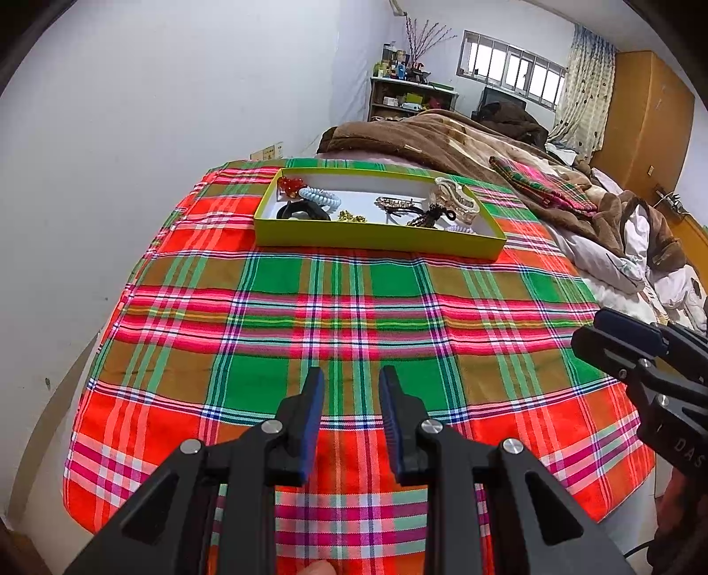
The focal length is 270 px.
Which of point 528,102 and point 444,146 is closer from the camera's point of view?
point 444,146

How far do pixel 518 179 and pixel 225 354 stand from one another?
84.9 cm

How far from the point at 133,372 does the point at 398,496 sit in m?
0.209

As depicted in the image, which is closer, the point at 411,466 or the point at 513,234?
the point at 411,466

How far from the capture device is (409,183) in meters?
0.365

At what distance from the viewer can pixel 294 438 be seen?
0.074 meters

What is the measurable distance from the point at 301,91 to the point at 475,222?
1.368 m

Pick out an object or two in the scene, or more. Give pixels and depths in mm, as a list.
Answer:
- plaid cloth [336,309]: 223 mm

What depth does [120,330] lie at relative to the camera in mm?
182

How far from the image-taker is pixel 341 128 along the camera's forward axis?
1.845 ft

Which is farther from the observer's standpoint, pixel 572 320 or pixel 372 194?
pixel 372 194

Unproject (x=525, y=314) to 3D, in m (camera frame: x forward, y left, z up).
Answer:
(0.237, -0.180, -0.010)

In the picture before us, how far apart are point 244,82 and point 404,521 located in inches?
51.70

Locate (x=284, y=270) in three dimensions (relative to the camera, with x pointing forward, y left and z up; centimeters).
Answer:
(24.6, 6.0, 3.1)

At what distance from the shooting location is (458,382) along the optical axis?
18.3 centimetres

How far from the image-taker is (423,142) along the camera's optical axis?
1.879 feet

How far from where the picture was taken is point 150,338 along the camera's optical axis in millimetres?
183

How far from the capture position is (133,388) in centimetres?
15.1
